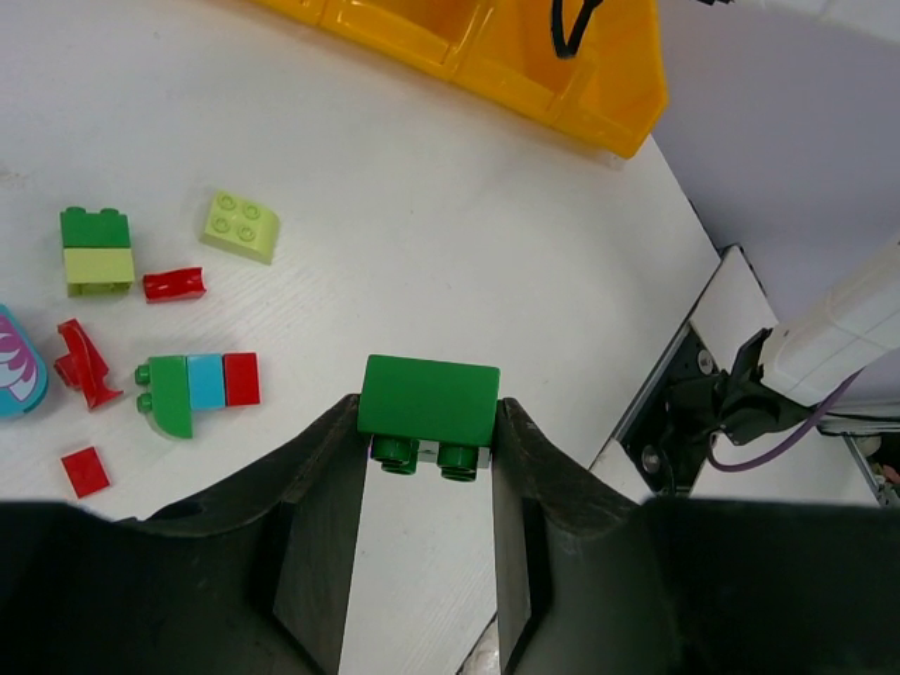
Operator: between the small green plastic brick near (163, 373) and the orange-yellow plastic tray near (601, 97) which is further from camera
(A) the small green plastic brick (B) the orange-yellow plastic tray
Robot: B
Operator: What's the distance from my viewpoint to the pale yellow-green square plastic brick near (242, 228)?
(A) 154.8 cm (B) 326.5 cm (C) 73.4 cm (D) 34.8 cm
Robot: D
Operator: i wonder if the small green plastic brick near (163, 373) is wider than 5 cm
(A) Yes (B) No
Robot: B
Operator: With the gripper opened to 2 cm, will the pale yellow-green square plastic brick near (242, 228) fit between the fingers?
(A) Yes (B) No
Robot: B
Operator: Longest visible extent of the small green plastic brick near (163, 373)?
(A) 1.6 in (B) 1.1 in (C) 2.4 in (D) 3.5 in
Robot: A
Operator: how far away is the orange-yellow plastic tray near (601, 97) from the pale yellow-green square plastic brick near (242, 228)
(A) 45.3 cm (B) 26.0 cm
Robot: A
